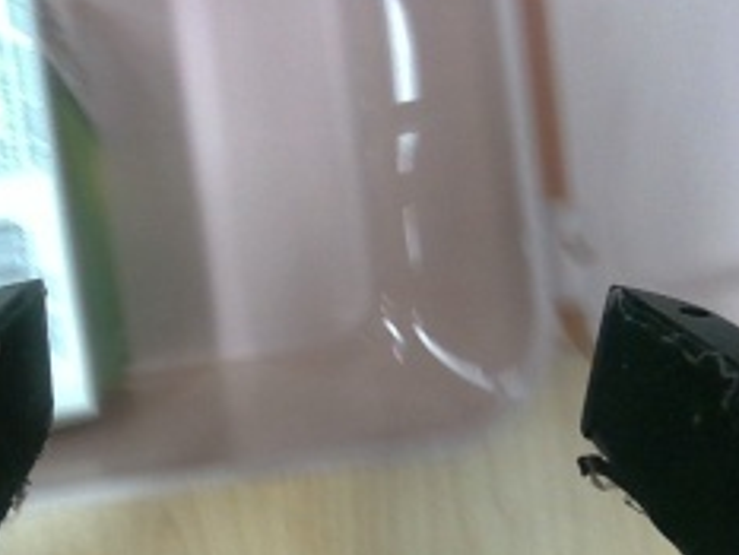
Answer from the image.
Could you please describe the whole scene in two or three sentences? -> A shiny, pale pinkish tray or bin with a rounded corner rests on a light wood-grain surface, and a green and white box-like item is partly visible inside it at the left. Two black gripper fingers reach in from the left and right edges of the picture. There is also a pale object with an orange-brown strip beside the container on the right.
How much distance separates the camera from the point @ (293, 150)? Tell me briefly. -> Estimated at 25.9 centimetres.
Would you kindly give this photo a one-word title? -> Container
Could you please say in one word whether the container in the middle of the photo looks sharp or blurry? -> Blurry
